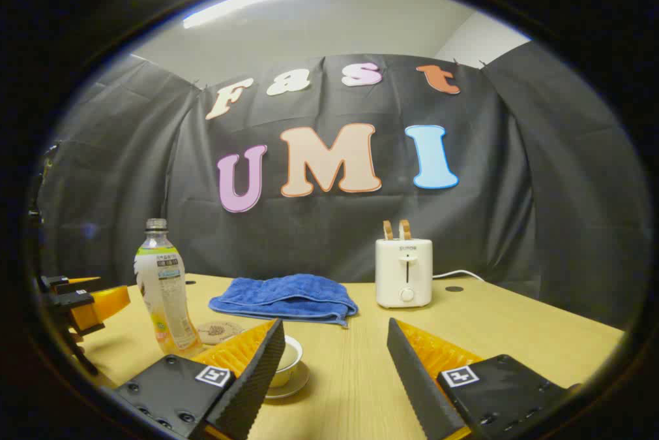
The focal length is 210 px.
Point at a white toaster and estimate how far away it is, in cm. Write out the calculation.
Pixel: (404, 273)
Endpoints: (375, 272), (432, 272)
Apparent size = 432 − 375 = 57 px
Real size ≈ 12.5 cm
Distance from the camera = focal length × real size / apparent size = 210 × 12.5 / 57 = 46.1 cm
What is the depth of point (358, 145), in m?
0.747
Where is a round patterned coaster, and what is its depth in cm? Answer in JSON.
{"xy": [218, 330], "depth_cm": 28.3}
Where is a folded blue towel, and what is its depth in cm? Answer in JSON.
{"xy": [285, 298], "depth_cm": 41.7}
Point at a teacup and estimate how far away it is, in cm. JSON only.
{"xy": [290, 359], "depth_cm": 16.9}
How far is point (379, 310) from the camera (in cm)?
43.3
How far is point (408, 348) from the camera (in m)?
0.099
